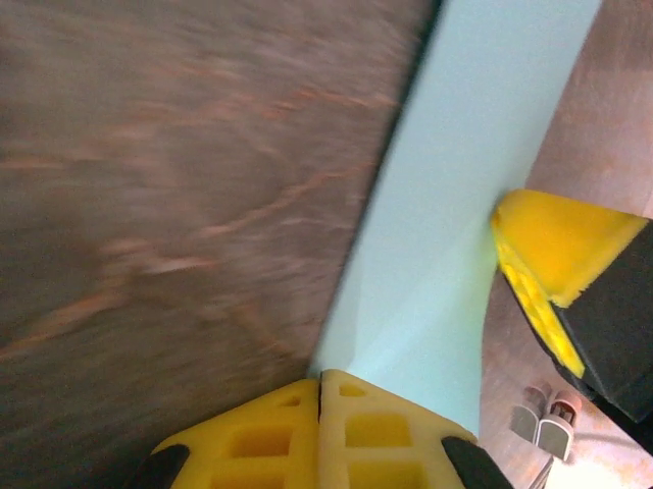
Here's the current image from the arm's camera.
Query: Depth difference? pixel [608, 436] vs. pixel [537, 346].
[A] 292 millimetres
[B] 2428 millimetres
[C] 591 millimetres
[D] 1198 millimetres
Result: [A]
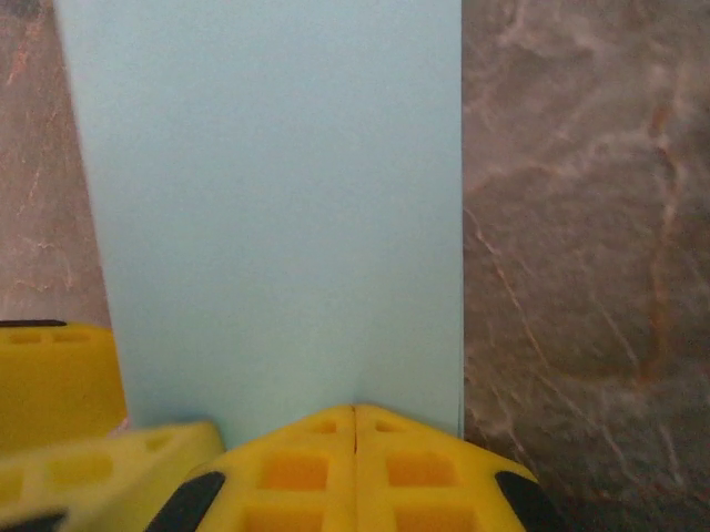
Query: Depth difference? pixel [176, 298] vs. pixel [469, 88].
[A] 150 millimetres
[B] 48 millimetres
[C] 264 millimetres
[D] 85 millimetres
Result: [B]
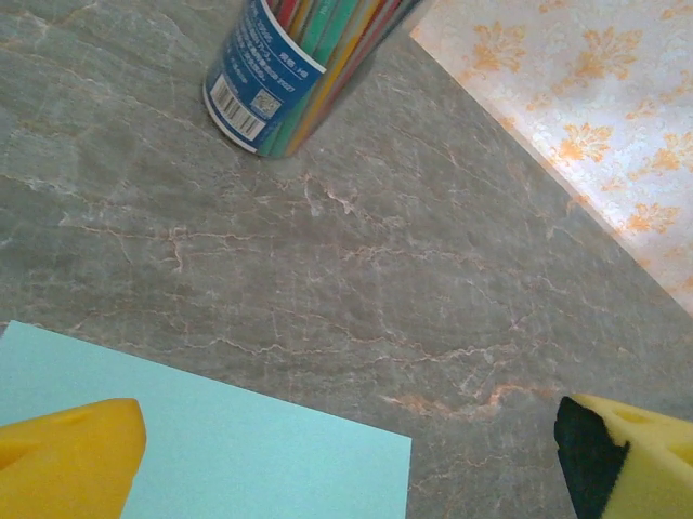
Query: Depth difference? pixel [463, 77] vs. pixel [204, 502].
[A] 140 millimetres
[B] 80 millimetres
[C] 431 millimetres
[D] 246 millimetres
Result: [D]
